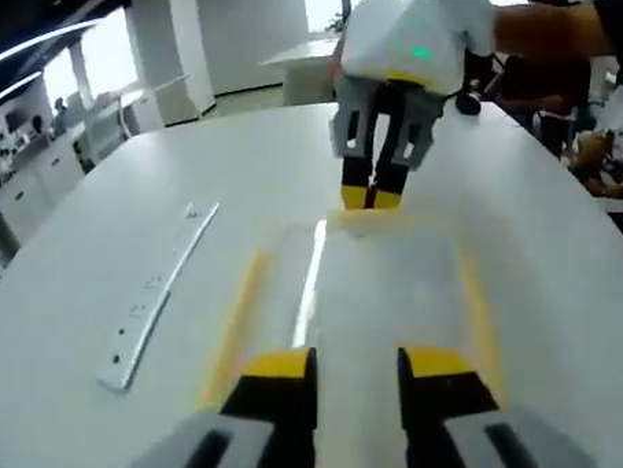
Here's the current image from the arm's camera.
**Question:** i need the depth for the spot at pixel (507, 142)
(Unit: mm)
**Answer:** Roughly 440 mm from the viewpoint.

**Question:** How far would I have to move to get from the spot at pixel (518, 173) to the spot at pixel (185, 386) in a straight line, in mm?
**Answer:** About 505 mm, straight-line.

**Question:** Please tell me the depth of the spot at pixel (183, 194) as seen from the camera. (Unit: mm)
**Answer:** Depth: 457 mm.

